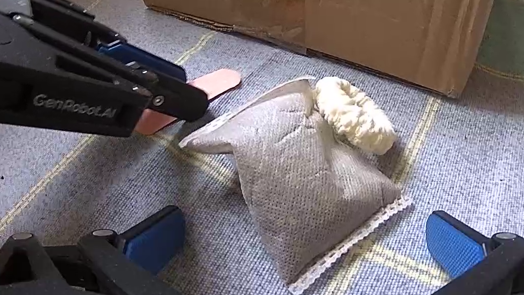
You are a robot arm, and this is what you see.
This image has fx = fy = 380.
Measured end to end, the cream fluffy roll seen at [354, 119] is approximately 4.5 cm.
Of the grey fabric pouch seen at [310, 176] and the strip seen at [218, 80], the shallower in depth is the grey fabric pouch.
